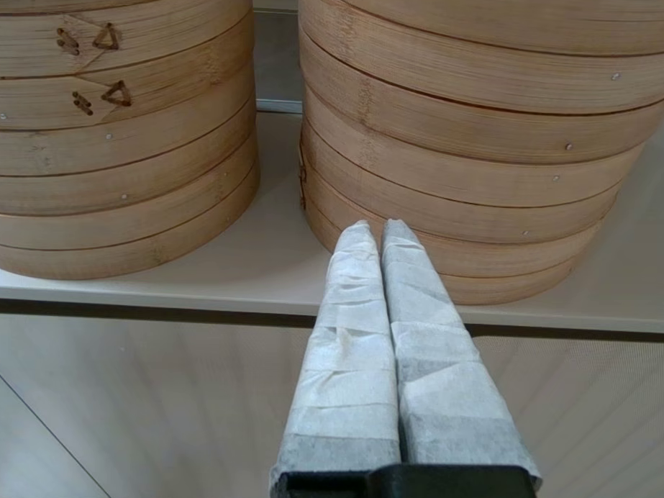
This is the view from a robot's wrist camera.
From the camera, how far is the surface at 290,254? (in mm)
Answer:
370 mm
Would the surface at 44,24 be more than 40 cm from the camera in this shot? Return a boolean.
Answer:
false
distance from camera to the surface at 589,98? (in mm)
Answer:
226 mm
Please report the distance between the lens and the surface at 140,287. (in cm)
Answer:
34.2 cm
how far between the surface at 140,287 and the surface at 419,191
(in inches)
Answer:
8.4 in
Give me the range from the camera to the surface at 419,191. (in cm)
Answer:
27.5 cm
